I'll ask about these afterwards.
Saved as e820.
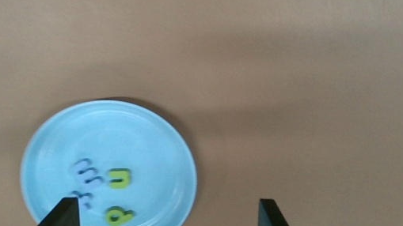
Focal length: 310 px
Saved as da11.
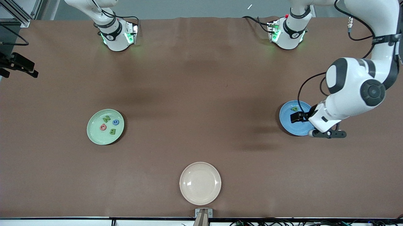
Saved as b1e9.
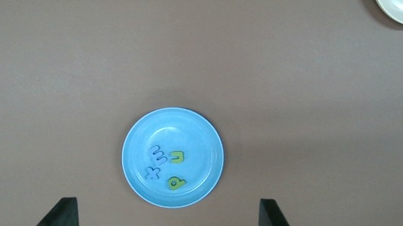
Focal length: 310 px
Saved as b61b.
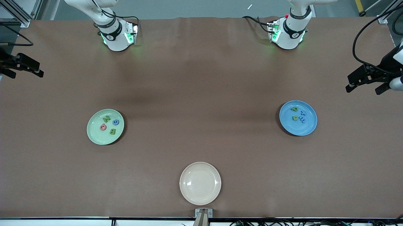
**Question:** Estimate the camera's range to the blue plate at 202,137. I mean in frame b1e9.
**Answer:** about 0.622 metres

